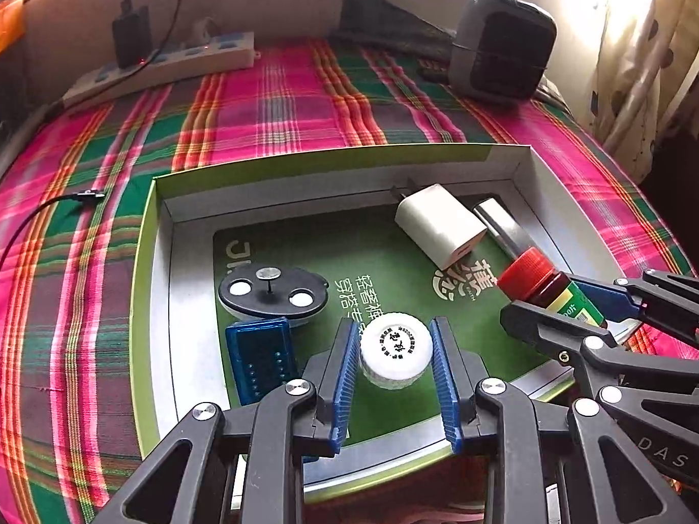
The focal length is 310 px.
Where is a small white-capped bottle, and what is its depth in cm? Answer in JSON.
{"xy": [396, 349], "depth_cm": 10.9}
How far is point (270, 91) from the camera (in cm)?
25.0
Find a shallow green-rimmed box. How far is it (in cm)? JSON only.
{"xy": [148, 226], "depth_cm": 11.1}
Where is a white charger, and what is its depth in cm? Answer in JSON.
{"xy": [441, 224], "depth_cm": 15.8}
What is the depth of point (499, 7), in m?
0.233
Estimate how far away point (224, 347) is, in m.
0.118
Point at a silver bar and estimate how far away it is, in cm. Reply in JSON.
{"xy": [502, 226], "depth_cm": 18.1}
